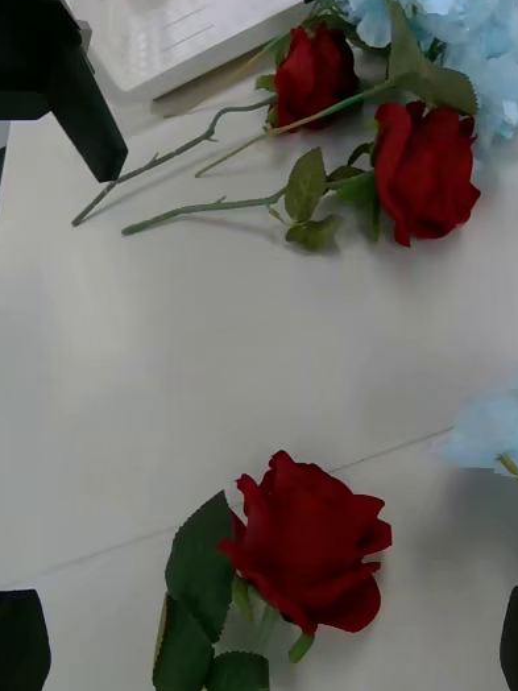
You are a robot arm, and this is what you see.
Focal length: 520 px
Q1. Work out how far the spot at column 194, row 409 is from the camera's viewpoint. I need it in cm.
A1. 35.2 centimetres

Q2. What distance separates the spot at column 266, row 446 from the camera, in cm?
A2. 31.6 centimetres

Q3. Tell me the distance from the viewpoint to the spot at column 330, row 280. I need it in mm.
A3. 364 millimetres

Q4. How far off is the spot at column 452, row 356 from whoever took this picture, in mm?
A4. 300 millimetres

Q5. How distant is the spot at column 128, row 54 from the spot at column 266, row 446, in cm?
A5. 56.8 centimetres

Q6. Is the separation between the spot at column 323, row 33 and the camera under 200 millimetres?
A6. no

